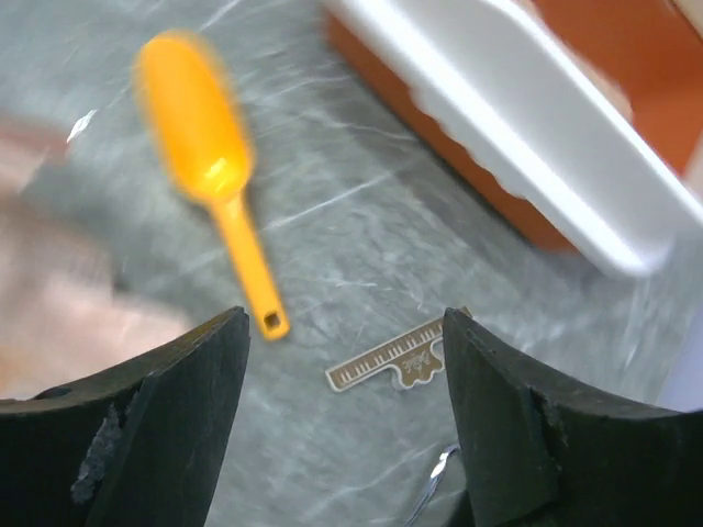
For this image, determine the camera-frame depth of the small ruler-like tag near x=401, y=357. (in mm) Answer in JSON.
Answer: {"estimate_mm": 372}
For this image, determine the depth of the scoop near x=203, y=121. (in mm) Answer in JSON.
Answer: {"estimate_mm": 315}
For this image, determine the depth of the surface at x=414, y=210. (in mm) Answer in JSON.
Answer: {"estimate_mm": 406}
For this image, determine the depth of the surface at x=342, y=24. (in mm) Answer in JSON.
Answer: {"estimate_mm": 349}
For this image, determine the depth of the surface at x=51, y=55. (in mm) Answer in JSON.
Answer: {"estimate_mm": 319}
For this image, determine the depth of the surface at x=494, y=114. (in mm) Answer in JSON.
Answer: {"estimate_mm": 306}
